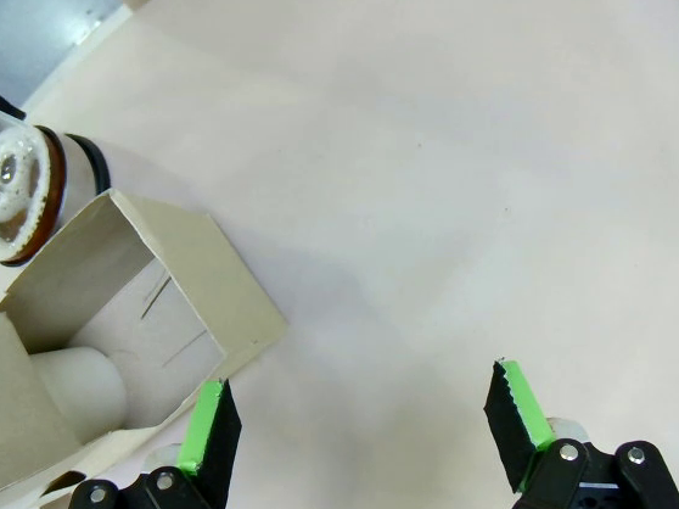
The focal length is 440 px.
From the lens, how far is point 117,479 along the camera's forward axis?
0.247 meters

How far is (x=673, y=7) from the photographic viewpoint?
22.1 cm

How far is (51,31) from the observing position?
1.390 m

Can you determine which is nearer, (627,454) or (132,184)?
(627,454)

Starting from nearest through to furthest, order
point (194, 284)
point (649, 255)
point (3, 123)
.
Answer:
1. point (194, 284)
2. point (3, 123)
3. point (649, 255)

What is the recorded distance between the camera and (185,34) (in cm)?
26.8

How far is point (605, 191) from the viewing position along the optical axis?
0.727ft

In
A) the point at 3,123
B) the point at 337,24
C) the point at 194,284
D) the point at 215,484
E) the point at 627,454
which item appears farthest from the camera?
the point at 337,24

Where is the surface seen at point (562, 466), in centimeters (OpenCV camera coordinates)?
(4.8, 4.5, 7.9)

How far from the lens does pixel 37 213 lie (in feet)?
0.676

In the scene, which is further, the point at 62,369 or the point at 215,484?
the point at 62,369

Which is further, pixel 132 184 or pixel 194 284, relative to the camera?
pixel 132 184

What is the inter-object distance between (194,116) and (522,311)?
22.7 cm

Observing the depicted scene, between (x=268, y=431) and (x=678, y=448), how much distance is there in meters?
0.259

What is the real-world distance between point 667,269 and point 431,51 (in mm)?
193

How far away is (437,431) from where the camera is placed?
22.4 cm

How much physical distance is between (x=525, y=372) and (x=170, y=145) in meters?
0.250

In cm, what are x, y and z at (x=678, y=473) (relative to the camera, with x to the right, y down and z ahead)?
(21.9, 13.7, 19.8)

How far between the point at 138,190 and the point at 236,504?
20.7 centimetres

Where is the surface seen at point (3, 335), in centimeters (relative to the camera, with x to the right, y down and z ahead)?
(-15.5, 3.6, 16.0)

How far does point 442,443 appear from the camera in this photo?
223 millimetres

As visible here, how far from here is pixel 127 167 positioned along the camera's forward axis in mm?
265
